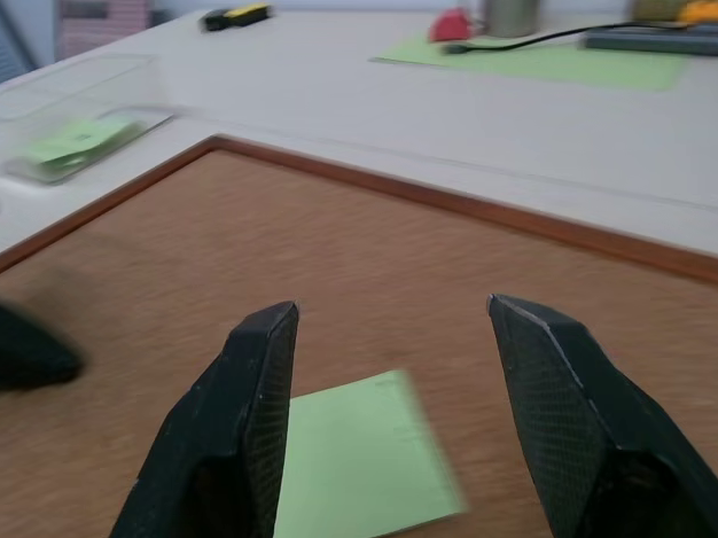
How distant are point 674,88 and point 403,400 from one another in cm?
37.8

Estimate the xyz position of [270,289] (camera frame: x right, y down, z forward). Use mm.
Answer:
(-43, 10, 221)

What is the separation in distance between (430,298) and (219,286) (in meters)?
0.105

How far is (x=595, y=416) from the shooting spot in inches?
2.40

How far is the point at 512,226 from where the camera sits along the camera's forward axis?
0.236 m

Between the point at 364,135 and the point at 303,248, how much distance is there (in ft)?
0.530

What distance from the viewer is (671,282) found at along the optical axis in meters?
0.194

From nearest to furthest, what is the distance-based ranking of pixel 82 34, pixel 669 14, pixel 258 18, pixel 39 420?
pixel 39 420 → pixel 669 14 → pixel 258 18 → pixel 82 34

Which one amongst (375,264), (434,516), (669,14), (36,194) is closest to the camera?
(434,516)

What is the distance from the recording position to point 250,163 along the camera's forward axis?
333 mm

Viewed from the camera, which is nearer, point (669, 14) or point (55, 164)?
point (55, 164)

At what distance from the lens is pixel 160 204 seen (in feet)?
0.986

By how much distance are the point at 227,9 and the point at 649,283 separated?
2.613ft

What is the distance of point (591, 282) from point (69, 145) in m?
0.417

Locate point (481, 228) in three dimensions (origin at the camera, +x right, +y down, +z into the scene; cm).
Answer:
(6.4, -2.1, 23.9)

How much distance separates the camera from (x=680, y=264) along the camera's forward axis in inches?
7.85

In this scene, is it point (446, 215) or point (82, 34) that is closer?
point (446, 215)

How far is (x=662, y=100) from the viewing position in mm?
359

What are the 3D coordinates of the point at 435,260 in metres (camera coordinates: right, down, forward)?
(0.038, -0.004, 0.224)

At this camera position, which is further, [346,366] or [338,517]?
[346,366]

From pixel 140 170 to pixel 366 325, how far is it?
0.900ft

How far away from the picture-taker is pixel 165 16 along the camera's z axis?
2.954ft

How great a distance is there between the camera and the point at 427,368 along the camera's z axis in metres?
0.175
